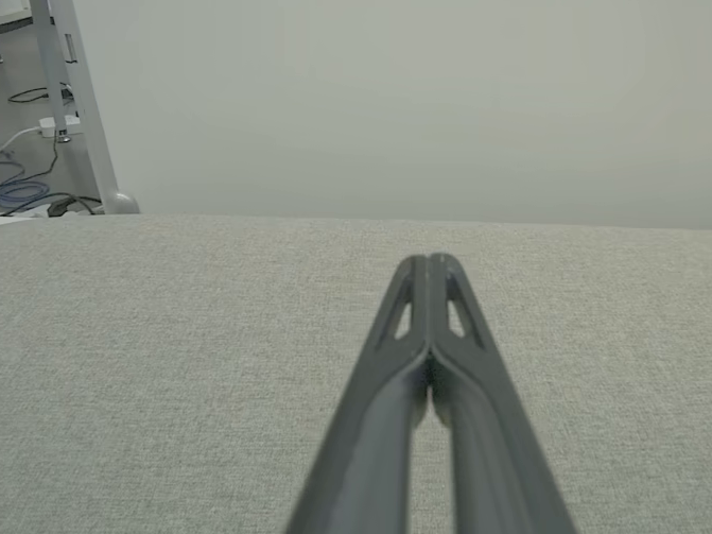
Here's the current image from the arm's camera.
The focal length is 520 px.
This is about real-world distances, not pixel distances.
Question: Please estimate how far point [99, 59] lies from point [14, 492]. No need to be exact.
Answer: Measured in 3D, the distance from point [99, 59] to point [14, 492] is 566 millimetres.

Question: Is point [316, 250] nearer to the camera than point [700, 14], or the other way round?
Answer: Between point [700, 14] and point [316, 250], the one closer to the camera is point [316, 250].

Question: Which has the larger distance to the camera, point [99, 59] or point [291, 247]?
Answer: Comparing point [291, 247] and point [99, 59], the more distant object is point [99, 59].

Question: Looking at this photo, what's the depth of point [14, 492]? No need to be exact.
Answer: The range from the camera to point [14, 492] is 254 millimetres.

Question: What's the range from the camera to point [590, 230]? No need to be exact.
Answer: Relative to the camera, point [590, 230] sits at a depth of 470 millimetres.

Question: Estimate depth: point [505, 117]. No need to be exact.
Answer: The camera is separated from point [505, 117] by 624 millimetres.

